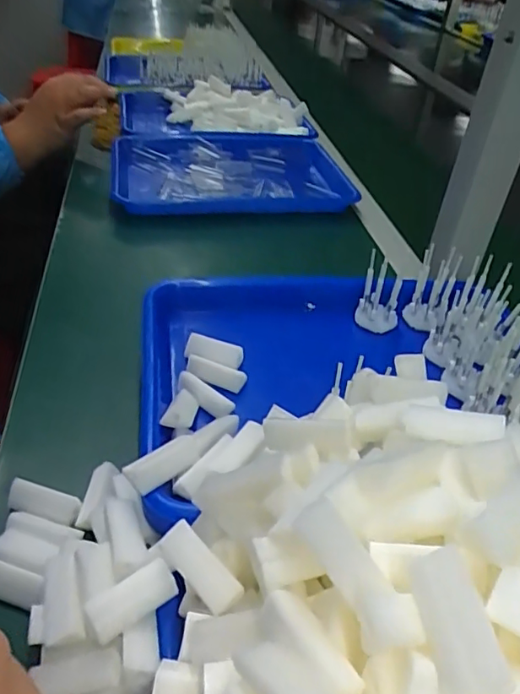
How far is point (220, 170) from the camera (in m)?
0.795
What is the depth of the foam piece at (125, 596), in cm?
28.1
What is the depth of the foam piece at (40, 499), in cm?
35.9
